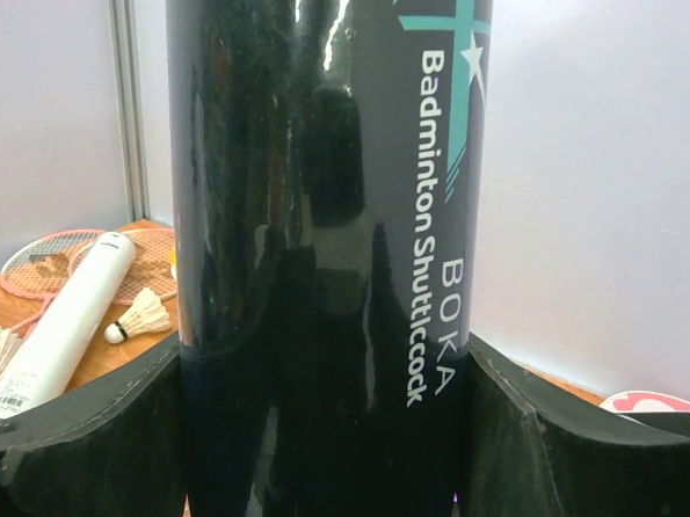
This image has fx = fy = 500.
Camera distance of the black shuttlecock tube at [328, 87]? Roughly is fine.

8 cm

